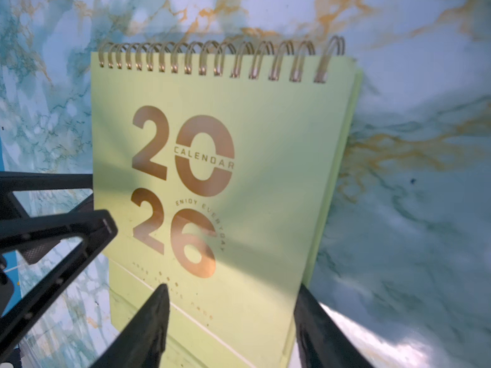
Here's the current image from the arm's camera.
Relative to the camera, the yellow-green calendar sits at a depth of 9.8 cm.
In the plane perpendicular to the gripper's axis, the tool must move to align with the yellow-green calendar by 0.3 cm to the left and 6.2 cm up.
